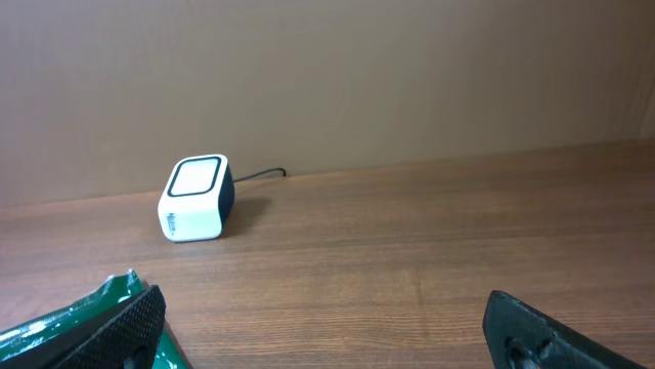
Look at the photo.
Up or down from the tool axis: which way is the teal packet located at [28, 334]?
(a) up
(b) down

b

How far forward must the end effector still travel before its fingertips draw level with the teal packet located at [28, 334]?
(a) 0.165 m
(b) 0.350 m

a

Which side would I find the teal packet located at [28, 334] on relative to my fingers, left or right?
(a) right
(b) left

b

